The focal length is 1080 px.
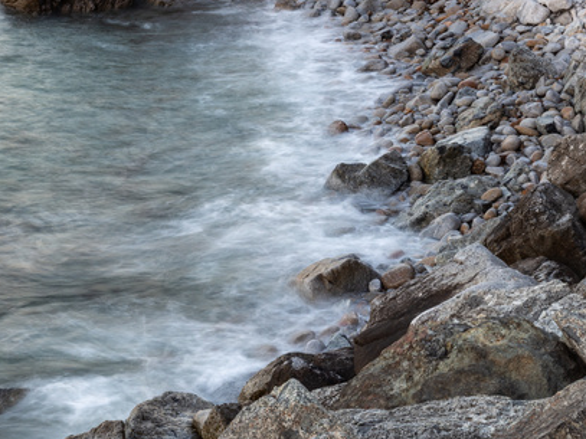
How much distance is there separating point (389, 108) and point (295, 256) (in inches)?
244

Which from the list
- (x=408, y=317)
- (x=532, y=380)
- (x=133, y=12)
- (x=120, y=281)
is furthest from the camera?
(x=133, y=12)

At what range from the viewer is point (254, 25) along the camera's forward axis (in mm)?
28654

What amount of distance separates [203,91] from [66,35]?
5689 millimetres

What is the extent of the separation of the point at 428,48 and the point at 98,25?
949 centimetres

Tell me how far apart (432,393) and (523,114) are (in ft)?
36.6

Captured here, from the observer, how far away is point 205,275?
56.2ft

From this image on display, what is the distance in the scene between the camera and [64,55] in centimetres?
2710

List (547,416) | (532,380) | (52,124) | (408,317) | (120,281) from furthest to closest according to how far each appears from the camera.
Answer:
(52,124) → (120,281) → (408,317) → (532,380) → (547,416)

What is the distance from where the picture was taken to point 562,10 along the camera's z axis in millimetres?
24247

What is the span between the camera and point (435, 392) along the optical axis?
10.4 metres

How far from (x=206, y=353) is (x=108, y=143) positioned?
8371 millimetres

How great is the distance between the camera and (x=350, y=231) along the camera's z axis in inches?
718

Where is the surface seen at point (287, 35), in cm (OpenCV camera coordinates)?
(-16, -475, 2775)

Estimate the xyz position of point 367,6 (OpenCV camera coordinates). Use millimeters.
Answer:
(1928, -5531, 28061)

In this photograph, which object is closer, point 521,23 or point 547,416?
point 547,416

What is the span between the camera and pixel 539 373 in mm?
10122

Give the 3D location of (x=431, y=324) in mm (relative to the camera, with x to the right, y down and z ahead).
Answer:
(1429, 1090, 11397)

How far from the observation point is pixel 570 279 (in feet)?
47.2

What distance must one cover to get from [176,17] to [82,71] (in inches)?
174

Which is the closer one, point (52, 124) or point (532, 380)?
point (532, 380)

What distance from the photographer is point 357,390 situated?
36.0 feet

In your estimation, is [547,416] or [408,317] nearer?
[547,416]
